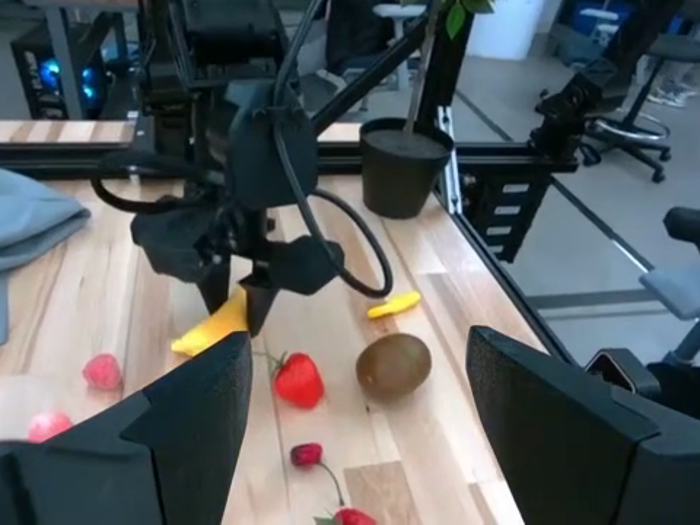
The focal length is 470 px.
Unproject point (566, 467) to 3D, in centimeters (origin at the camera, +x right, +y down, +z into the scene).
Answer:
(3.2, 3.1, 7.3)

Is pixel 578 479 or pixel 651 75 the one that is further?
pixel 651 75

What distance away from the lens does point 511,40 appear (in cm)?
440.2

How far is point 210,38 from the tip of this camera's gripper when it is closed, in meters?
0.271

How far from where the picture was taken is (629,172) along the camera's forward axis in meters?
3.175

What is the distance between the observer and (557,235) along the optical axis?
2423 mm

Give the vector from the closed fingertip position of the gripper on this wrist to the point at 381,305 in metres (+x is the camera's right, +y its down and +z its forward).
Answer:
(0.030, 0.025, 0.394)

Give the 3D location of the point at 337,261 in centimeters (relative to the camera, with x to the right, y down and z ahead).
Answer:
(-1.0, 0.0, 35.4)

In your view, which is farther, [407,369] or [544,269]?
[544,269]

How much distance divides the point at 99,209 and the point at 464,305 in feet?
1.475

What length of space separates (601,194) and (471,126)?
905 mm

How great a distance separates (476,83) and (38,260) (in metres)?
4.008

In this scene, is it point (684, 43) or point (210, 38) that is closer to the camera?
point (210, 38)

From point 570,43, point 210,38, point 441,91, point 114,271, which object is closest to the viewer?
point 210,38

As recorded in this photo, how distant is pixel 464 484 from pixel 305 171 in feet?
0.854

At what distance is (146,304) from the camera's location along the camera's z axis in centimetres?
45.4

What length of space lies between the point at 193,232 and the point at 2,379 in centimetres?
21.1

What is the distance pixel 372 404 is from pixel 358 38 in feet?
7.344

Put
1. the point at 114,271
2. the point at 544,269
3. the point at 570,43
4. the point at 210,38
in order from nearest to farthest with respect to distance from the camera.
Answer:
the point at 210,38
the point at 114,271
the point at 544,269
the point at 570,43

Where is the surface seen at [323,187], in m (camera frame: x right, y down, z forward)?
(-0.040, -0.108, 0.681)

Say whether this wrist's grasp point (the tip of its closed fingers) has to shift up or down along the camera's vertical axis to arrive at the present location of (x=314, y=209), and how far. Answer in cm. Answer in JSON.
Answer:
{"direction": "up", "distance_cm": 9.2}

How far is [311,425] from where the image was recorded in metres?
0.379

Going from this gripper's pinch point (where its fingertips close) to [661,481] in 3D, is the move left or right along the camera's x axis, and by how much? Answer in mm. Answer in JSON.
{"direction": "right", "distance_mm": 34}

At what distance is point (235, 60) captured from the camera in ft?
1.047

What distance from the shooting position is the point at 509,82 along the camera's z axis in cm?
410.5

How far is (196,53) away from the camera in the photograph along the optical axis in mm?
305

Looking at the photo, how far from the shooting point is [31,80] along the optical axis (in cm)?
209.0
